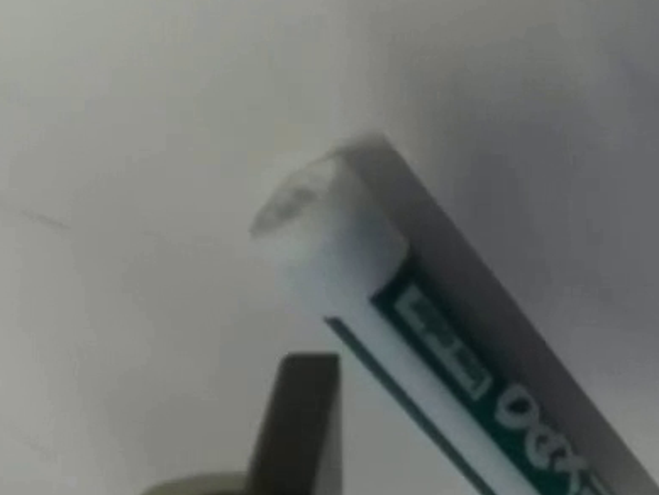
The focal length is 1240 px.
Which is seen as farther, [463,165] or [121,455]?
[121,455]

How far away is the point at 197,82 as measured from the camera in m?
0.187

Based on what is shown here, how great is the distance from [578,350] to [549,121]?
0.135 ft

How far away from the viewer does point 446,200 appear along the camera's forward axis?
0.193 metres

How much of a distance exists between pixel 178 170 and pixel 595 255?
6.7cm

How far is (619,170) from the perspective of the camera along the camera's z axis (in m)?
0.190

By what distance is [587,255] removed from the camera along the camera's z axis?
0.643 ft

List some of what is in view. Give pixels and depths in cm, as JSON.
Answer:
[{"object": "Expo marker", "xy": [493, 424], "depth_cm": 19.2}]

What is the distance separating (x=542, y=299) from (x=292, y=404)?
71mm

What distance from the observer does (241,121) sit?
0.622 feet

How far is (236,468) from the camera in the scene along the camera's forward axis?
21.7cm

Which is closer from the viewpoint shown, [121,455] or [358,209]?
[358,209]

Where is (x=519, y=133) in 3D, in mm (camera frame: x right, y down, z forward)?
(29, -18, 188)

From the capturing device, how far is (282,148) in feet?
0.628

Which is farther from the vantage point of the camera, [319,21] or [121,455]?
[121,455]

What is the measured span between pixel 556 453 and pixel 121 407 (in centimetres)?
7.3

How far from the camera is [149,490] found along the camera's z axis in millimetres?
216

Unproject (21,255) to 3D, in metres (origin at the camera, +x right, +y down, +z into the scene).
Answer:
(-0.048, 0.001, 0.201)
